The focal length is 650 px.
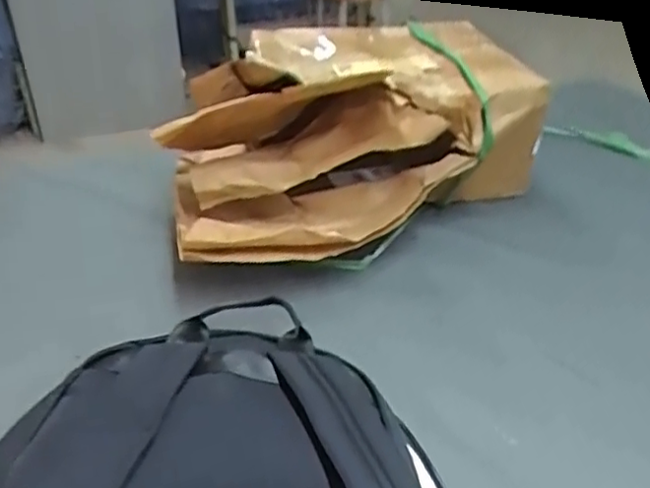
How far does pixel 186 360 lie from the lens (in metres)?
0.519

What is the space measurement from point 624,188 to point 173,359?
61.2 cm

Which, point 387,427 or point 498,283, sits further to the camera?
point 498,283

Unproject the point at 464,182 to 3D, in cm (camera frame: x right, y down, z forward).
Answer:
(16.5, -7.3, 77.0)

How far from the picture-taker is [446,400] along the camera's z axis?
2.032 feet

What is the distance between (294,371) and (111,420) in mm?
140

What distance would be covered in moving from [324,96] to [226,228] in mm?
196

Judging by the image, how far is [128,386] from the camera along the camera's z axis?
50.1 cm

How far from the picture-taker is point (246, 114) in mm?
703

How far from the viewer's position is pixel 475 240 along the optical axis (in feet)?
2.340

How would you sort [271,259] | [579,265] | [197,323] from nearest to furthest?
[197,323], [271,259], [579,265]

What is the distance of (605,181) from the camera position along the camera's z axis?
2.760 ft

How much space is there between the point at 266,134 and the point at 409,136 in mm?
183

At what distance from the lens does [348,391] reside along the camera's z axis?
510 millimetres

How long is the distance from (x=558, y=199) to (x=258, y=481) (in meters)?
0.541

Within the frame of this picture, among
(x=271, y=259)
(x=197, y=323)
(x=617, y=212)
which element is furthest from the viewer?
(x=617, y=212)

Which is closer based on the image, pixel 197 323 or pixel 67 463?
pixel 67 463

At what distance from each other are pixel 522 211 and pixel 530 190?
0.152 ft

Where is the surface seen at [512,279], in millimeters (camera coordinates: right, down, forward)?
(196, 38, 681)

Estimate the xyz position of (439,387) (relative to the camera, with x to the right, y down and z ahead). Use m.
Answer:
(0.111, 0.139, 0.633)

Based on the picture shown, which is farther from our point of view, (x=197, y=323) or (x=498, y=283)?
(x=498, y=283)

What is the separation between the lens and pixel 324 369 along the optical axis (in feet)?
1.713

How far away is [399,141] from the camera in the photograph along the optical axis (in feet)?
2.336
